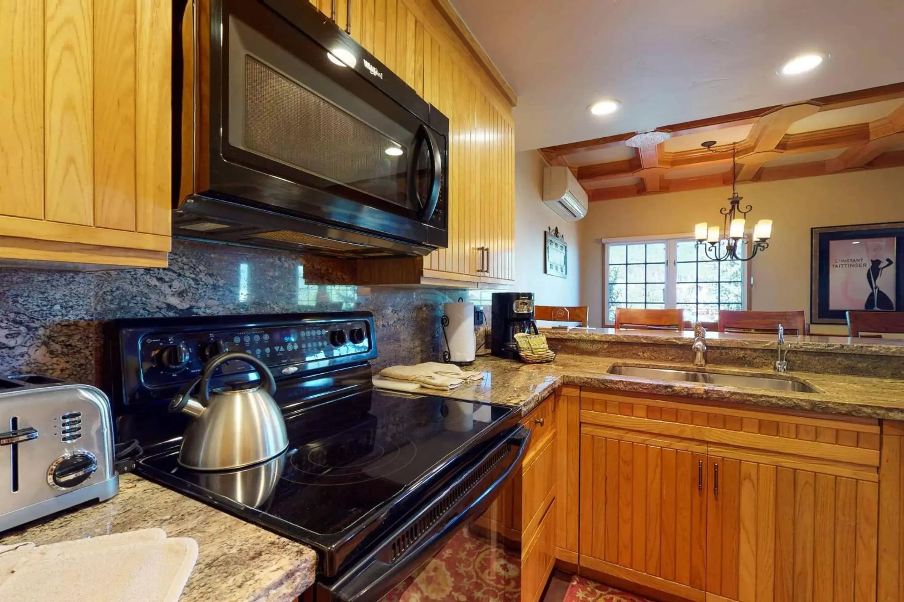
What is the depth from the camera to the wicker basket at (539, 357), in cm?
191.4
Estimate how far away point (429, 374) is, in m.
1.482
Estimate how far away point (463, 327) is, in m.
1.861
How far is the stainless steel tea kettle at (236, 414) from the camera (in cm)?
74.9
